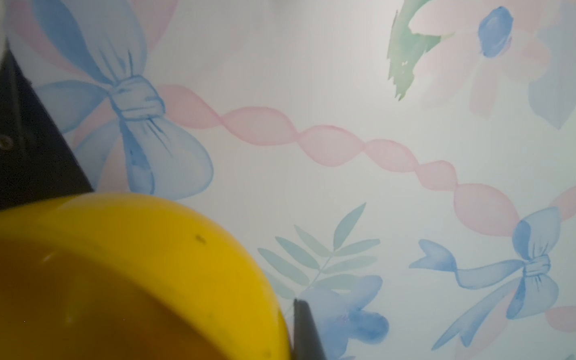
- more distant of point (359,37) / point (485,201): point (485,201)
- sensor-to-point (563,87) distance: 22.0 cm
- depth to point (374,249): 25.8 cm
